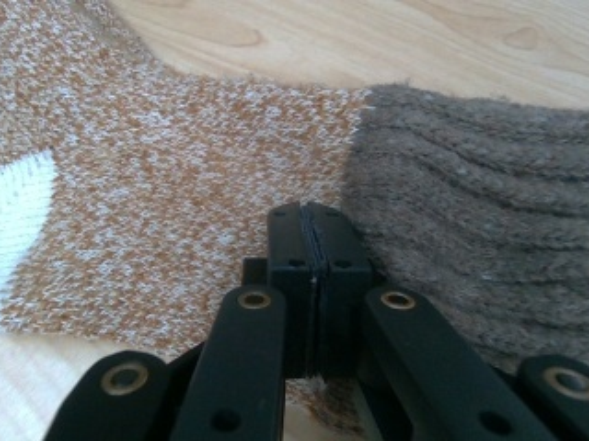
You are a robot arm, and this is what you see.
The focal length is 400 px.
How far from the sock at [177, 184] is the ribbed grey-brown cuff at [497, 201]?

Approximately 8.8 centimeters.

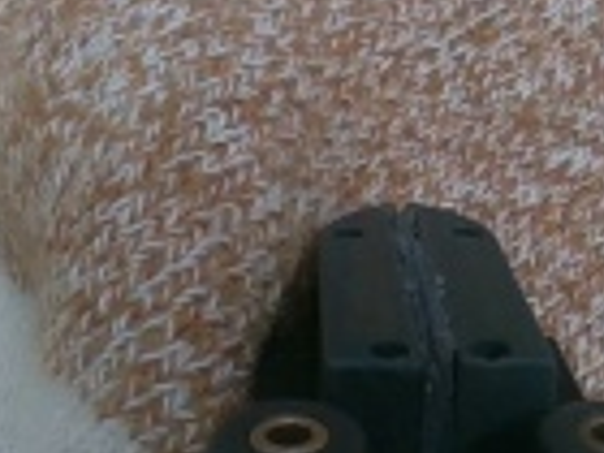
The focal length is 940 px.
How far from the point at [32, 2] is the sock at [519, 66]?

Approximately 7.0 centimeters.

